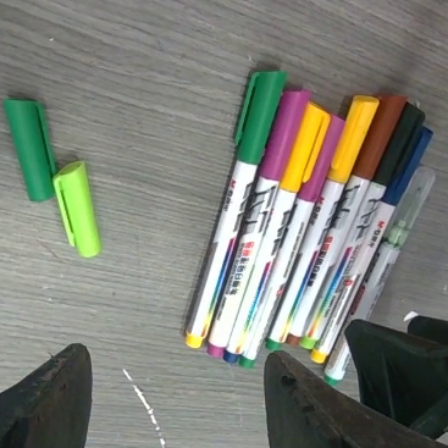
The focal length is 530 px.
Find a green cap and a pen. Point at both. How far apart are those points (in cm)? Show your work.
Green cap: pixel (23, 110), depth: about 20.2 cm
Pen: pixel (269, 82), depth: about 22.7 cm
Gap in the image plane: about 10.0 cm
Depth gap = 22.7 - 20.2 = 2.5 cm
Straight-line distance = sqrt(gap in the image plane^2 + depth gap^2) = sqrt(10.0^2 + 2.5^2) = 10.3 cm
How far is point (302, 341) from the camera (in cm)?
30.4
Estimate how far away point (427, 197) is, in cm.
28.9
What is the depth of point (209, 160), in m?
0.245
